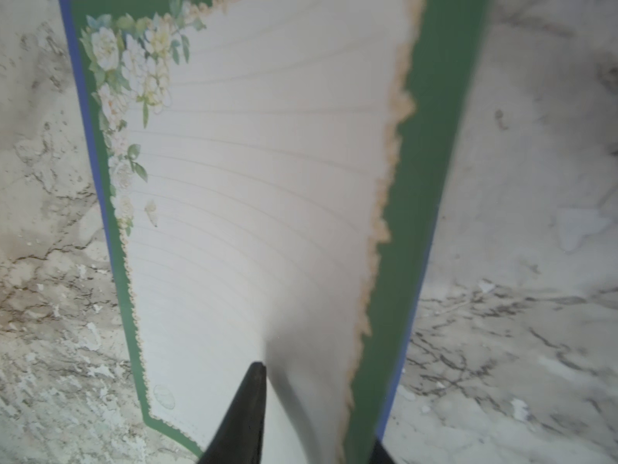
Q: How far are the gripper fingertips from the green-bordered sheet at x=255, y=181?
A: 74 millimeters
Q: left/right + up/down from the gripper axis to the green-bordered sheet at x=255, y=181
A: left: 15 millimeters and up: 55 millimeters
